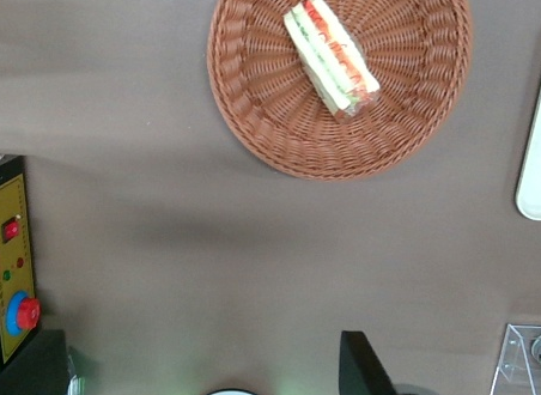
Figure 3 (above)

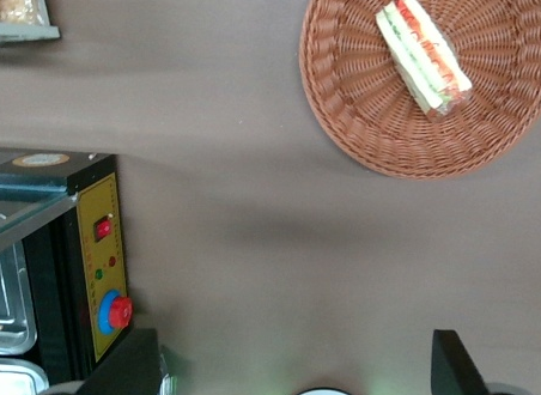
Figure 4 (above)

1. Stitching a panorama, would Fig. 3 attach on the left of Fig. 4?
no
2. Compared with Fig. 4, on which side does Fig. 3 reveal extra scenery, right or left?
right
